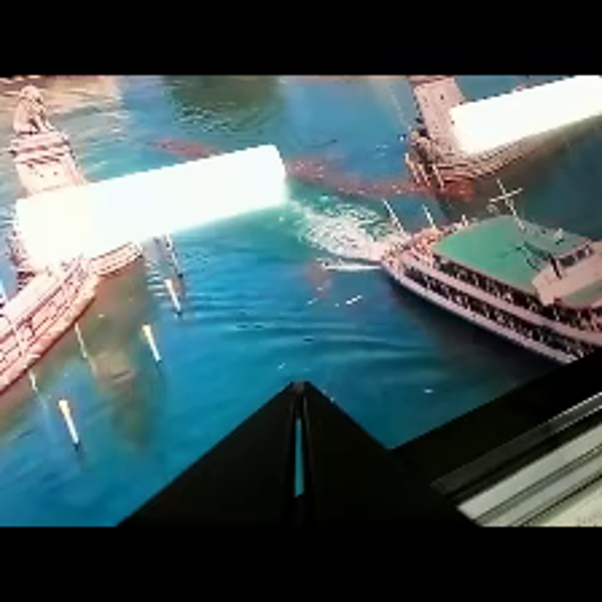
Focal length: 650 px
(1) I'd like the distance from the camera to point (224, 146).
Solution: 50.6 centimetres
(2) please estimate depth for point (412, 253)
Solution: 53.7 centimetres
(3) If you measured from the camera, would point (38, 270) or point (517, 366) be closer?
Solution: point (38, 270)
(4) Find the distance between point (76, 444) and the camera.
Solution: 41.2 centimetres
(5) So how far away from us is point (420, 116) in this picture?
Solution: 57.7 centimetres
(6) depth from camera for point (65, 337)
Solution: 42.7 centimetres
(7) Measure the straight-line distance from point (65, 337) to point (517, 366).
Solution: 36.3 centimetres
